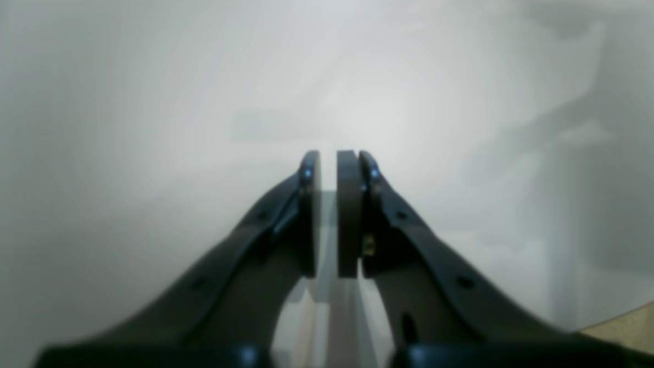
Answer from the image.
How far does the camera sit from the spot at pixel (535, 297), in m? 0.131
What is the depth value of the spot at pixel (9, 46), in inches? 5.9
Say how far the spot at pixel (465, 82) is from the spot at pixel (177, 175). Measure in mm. 147
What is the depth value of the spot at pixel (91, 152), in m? 0.140
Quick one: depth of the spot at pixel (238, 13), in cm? 15.3
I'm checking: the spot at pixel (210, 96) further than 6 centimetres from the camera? Yes
